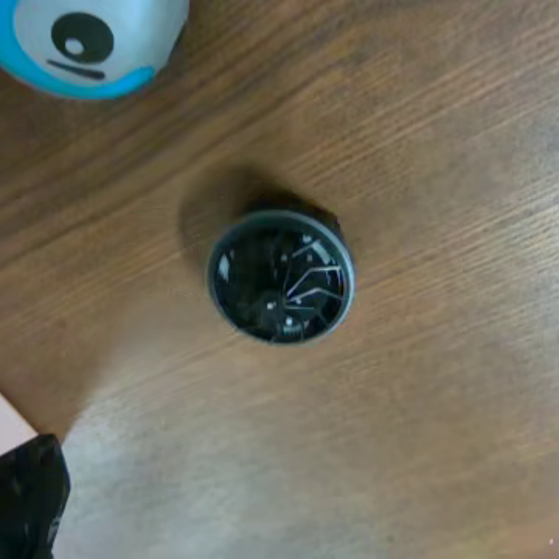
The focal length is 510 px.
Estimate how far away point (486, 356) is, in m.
0.207
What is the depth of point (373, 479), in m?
0.244
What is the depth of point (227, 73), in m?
0.171
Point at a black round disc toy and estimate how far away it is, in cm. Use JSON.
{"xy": [280, 270], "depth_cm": 17.2}
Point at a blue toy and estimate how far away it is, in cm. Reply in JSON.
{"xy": [81, 47], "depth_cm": 12.1}
